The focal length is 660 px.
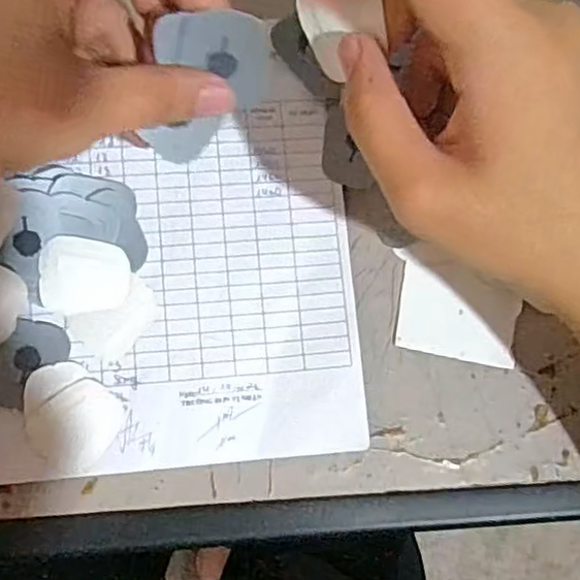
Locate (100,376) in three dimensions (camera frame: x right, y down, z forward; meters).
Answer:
(-0.084, 0.038, 0.290)

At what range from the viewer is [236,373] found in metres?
0.298

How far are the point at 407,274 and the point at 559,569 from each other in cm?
100.0

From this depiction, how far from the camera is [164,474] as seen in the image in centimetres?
29.2

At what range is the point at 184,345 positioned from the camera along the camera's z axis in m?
0.297

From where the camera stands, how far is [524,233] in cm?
22.2

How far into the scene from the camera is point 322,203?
1.039ft

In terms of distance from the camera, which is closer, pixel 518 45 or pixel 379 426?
pixel 518 45

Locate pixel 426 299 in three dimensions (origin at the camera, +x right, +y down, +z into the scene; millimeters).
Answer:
(65, 5, 320)

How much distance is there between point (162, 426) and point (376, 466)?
10.0 centimetres

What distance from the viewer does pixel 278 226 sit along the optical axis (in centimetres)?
31.2

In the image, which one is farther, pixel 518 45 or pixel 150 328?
pixel 150 328

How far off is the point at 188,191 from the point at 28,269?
8.0cm

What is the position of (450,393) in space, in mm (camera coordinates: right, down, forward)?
(76, 50, 317)

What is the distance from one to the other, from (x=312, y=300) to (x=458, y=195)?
0.105 metres

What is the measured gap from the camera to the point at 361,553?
0.536 metres

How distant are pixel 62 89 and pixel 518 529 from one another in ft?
3.611

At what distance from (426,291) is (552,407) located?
8.2 centimetres

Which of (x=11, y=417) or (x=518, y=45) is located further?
(x=11, y=417)

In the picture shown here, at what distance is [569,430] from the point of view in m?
0.322

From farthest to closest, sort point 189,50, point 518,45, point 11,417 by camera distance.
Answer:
point 11,417 > point 189,50 > point 518,45

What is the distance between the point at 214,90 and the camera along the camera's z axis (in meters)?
0.238

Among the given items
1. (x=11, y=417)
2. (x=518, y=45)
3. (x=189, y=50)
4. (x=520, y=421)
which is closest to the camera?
(x=518, y=45)
